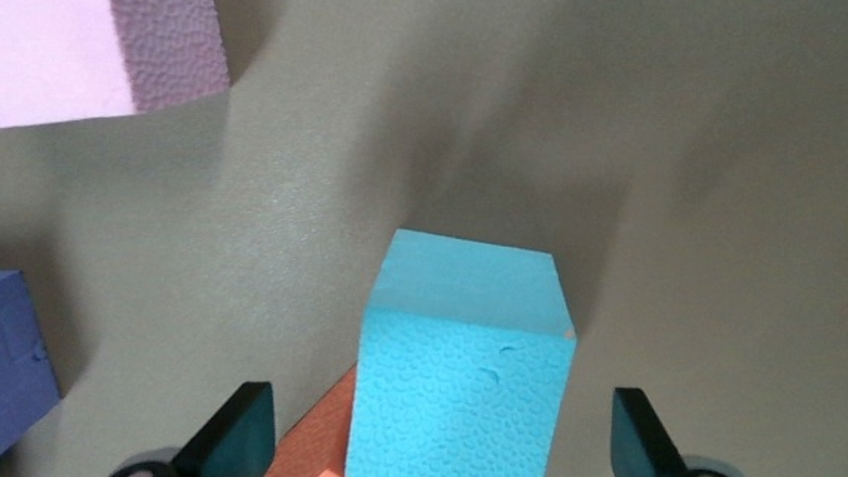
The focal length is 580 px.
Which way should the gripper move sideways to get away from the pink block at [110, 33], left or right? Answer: right
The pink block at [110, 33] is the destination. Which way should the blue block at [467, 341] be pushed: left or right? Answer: left
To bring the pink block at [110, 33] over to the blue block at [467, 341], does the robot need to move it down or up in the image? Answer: down
